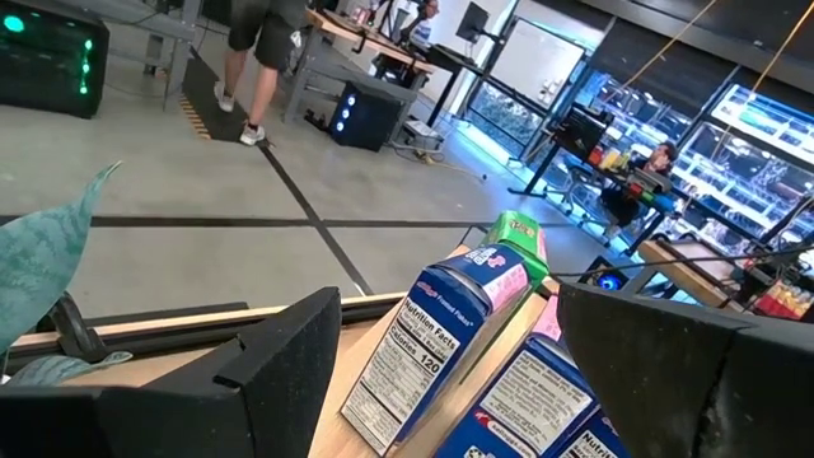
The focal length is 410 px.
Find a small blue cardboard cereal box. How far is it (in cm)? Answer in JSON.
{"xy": [464, 294], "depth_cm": 20.0}
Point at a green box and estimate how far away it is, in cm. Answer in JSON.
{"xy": [515, 230], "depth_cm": 29.9}
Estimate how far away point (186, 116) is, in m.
2.243
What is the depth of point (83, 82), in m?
1.807
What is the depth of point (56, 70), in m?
1.743
